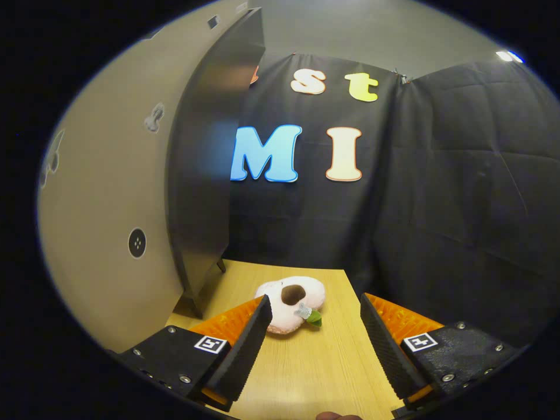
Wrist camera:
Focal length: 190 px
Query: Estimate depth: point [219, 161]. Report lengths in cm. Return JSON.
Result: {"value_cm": 45.2}
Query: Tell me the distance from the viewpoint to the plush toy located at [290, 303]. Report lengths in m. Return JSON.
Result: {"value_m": 0.386}
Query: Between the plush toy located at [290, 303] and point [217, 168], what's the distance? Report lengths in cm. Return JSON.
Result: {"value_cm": 41.0}
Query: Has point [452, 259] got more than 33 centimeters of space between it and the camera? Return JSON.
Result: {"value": true}
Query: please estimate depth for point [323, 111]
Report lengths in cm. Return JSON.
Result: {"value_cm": 79.5}
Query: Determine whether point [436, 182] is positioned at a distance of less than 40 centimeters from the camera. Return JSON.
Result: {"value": false}
